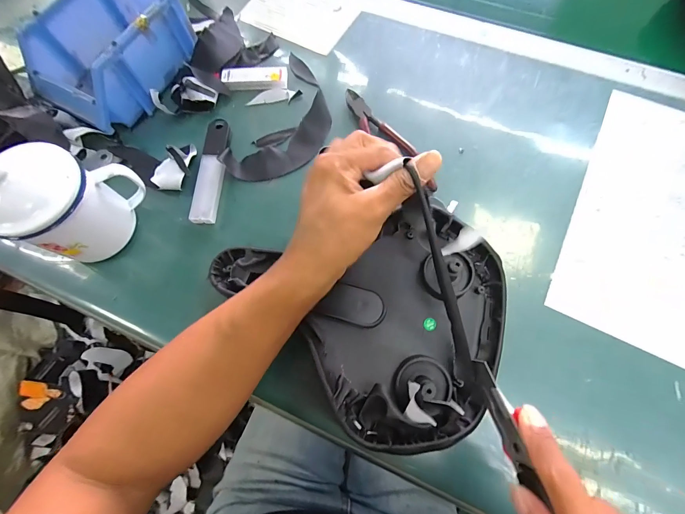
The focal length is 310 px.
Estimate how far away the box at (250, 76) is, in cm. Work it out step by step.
Edges: (220, 79), (288, 77)
Real size ≈ 8.4 cm
Size in pixels = √((288 - 220)² + (79 - 77)²) = 68 px
Distance = focal length × real size / size in pixels = 310 × 8.4 / 68 = 38.3 cm
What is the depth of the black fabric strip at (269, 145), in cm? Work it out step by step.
Edges: (310, 69), (234, 177)
Real size ≈ 15.6 cm
Size in pixels = √((310 - 234)² + (177 - 69)²) = 132 px
Distance = focal length × real size / size in pixels = 310 × 15.6 / 132 = 36.6 cm
